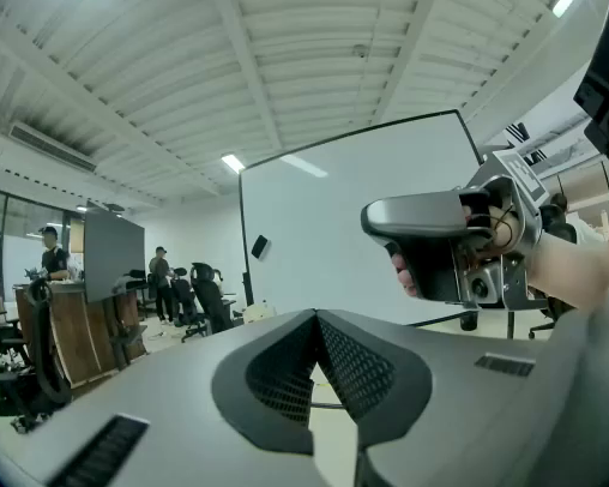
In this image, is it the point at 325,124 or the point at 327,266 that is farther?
the point at 325,124

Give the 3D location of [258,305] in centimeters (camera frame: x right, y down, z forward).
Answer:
(-22.8, 30.9, 88.4)

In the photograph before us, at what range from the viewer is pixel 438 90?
1.572 meters

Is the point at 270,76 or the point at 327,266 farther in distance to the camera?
the point at 270,76

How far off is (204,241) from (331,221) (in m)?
4.095

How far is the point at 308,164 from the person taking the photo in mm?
818

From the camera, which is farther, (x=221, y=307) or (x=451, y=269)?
(x=221, y=307)

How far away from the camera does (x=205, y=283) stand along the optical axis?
1453 millimetres

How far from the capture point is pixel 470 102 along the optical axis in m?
1.656

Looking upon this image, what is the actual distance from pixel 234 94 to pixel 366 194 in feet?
6.414

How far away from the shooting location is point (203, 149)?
2.478m

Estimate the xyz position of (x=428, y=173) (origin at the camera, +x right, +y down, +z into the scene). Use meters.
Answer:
(0.531, -0.288, 0.635)

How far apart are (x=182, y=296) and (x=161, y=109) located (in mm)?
2617

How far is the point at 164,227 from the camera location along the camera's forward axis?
408.6 centimetres

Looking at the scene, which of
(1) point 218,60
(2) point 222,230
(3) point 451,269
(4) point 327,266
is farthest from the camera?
(2) point 222,230

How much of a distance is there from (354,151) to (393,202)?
29.57 inches

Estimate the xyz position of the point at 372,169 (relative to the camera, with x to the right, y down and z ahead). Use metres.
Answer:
(0.297, -0.320, 0.717)

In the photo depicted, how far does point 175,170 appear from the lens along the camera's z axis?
2588 millimetres

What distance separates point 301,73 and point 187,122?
157.0cm

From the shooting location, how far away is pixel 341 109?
6.654 feet

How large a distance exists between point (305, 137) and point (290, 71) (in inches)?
50.53

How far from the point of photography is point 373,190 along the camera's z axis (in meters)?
0.719

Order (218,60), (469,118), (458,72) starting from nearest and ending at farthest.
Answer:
(218,60) < (458,72) < (469,118)
